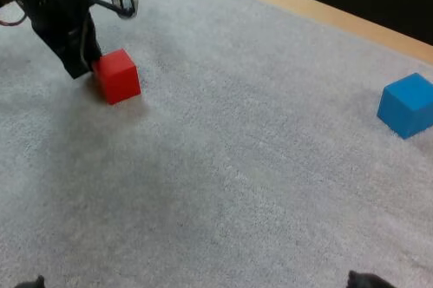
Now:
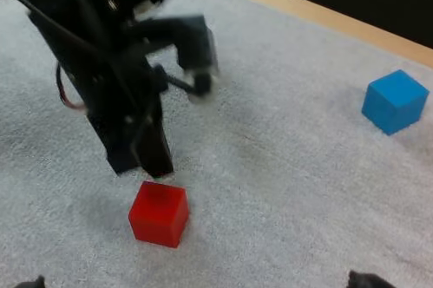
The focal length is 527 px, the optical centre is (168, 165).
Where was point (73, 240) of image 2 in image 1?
[87, 241]
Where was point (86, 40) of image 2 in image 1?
moved
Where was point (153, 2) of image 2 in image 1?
moved
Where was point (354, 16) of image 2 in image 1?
[370, 18]
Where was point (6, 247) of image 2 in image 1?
[21, 247]
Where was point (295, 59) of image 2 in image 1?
[310, 62]
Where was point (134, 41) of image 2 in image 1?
moved
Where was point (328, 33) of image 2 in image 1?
[343, 36]
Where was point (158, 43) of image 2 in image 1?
moved
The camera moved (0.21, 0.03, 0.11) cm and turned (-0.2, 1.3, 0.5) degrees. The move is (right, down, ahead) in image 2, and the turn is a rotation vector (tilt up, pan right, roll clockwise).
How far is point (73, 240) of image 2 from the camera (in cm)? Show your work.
Same point in image 1: (87, 241)
Lens distortion: small
Corrected for the turn = (87, 241) rotated by (0.2, -1.3, -0.5) degrees = (75, 240)
Parallax in x = 75 - 73 = 2 px, too small to triangulate
Depth by eye ≈ 48.9 cm
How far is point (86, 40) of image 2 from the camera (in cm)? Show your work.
Same point in image 1: it moved, so can't triangulate
Depth by eye ≈ 34.3 cm
